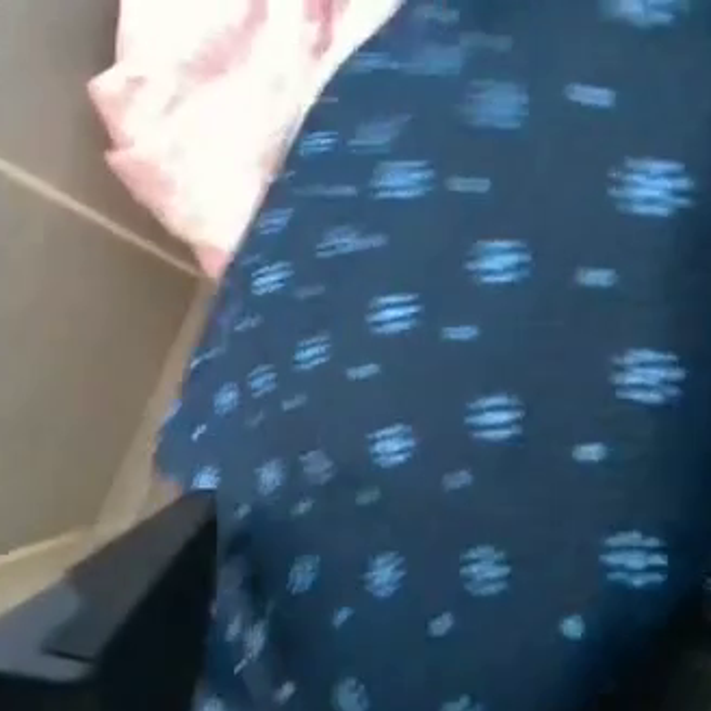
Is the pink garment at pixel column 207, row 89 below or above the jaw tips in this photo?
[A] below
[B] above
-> [B]
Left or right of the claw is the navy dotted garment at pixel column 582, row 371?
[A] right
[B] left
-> [A]
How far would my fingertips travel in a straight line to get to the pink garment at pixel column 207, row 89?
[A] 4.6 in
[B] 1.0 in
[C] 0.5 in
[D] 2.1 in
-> [A]
